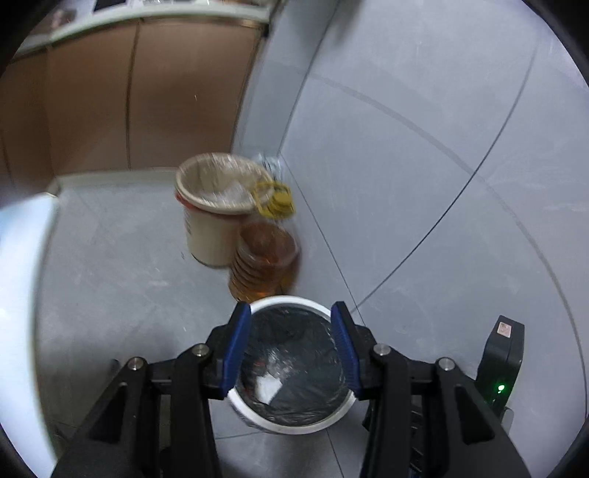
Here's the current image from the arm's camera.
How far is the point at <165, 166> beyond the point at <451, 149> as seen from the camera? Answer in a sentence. Along the optical axis, the point at <165, 166> lies beyond the point at <451, 149> by 596 mm.
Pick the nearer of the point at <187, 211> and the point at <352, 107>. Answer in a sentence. Between the point at <187, 211> and the point at <352, 107>, the one closer to the camera is the point at <352, 107>.
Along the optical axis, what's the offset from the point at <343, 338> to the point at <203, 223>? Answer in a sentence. Compared with the point at <343, 338>, the point at <203, 223> is farther from the lens by 453 mm.
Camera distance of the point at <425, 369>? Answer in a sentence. As far as I can tell, the point at <425, 369> is 66 mm from the camera.
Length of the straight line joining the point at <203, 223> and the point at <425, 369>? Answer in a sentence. The distance of the point at <203, 223> from the point at <425, 369> is about 563 mm.
